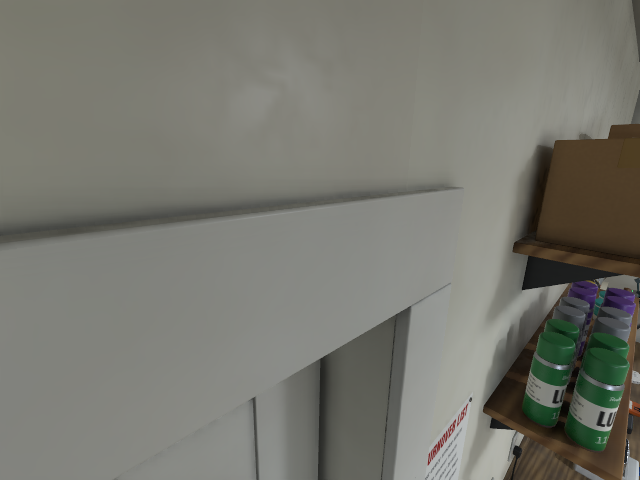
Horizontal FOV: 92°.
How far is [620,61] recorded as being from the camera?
1.189 meters

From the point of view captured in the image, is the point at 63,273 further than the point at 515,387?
No

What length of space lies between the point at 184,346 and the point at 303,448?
396 millimetres

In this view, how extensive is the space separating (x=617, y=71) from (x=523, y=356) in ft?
3.828

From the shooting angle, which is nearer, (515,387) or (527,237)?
(527,237)

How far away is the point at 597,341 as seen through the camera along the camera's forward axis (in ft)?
2.124

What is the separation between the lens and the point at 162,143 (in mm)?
147

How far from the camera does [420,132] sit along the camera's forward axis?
0.303 m

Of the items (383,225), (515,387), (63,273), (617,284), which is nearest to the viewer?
(63,273)

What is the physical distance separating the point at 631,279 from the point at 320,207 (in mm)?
3177

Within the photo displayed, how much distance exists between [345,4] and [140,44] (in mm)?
141

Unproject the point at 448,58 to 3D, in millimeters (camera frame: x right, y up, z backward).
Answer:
(130, 184, -312)

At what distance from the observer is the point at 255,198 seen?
0.189 metres

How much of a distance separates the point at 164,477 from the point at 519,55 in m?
0.690

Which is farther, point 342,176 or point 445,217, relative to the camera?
point 445,217

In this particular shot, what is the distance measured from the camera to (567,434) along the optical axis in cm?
64.8

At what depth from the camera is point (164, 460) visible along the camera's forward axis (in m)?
0.309

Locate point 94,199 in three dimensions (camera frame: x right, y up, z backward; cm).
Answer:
(-9.8, 1.8, -13.3)

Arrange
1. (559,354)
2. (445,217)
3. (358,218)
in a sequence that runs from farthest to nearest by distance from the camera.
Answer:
(559,354), (445,217), (358,218)

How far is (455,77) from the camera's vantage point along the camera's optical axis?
32.9 centimetres

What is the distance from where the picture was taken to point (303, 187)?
0.700 ft

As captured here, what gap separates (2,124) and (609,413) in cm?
90.5

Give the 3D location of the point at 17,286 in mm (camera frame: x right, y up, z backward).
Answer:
(-107, -16, -108)
